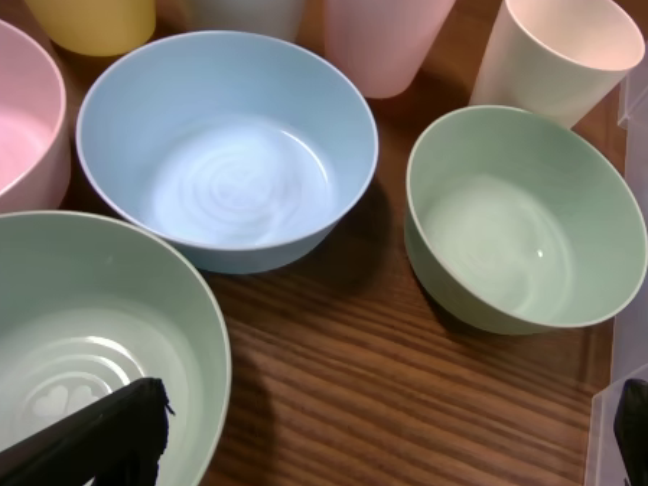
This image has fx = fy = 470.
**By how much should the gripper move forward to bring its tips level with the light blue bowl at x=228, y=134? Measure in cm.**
That'd be 17.5 centimeters.

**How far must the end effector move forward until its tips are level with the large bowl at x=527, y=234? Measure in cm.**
16.5 centimeters.

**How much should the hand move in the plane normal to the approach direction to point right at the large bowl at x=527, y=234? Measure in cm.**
Shift 7.4 centimeters to the right and 4.2 centimeters down.

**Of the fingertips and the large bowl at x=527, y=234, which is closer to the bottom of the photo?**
The fingertips are closer to the bottom edge than the large bowl at x=527, y=234.

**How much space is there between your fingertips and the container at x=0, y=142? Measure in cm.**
It's 23.1 centimeters.

